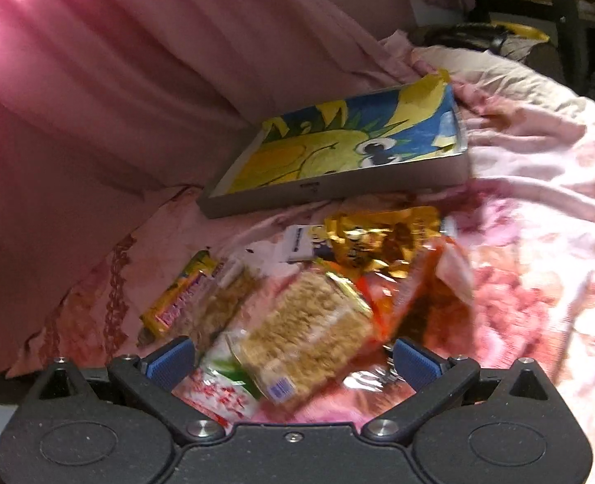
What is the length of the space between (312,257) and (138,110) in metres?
0.445

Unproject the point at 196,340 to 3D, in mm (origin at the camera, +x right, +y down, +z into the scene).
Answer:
(-95, 91, 267)

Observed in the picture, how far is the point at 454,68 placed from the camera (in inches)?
15.72

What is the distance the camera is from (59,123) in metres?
0.395

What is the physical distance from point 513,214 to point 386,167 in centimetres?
14.2

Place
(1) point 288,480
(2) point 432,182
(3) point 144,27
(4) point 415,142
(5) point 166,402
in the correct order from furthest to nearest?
(3) point 144,27 > (4) point 415,142 > (2) point 432,182 > (5) point 166,402 > (1) point 288,480

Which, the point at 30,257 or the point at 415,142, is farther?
the point at 30,257

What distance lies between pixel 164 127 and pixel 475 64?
55.7 centimetres

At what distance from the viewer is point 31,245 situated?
473 mm

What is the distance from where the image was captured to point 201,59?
0.469 meters

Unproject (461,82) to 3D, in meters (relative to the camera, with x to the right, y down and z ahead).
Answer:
(0.250, -0.250, 0.376)

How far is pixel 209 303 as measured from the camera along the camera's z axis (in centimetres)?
27.9

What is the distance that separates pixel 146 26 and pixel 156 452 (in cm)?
59.6

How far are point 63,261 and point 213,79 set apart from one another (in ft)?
1.510

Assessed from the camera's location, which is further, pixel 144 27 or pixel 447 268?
pixel 144 27

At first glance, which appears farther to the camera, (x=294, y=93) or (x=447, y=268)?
(x=294, y=93)

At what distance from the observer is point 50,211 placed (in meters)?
0.489

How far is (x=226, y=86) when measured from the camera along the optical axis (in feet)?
1.718

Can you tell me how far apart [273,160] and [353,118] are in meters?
0.151

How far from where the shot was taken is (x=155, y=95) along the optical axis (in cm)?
48.9

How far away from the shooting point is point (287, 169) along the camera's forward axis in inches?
17.73

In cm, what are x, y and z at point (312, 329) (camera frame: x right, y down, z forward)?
(1.2, 6.6, 22.8)

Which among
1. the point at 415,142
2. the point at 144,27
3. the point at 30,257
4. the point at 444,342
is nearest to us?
the point at 444,342
